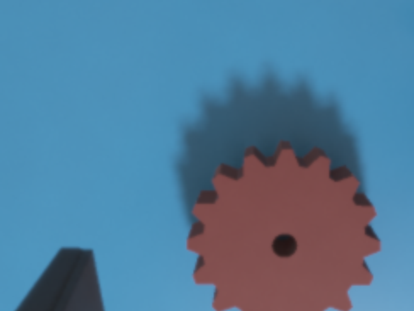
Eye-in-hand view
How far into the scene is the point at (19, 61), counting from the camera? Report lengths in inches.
about 6.6 inches
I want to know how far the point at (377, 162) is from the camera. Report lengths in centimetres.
about 16.4 centimetres
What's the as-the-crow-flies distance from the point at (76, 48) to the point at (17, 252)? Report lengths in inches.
about 2.4 inches
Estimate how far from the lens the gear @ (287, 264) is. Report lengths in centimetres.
about 15.6 centimetres
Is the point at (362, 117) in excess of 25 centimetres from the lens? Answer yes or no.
no
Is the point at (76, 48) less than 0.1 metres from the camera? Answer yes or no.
no
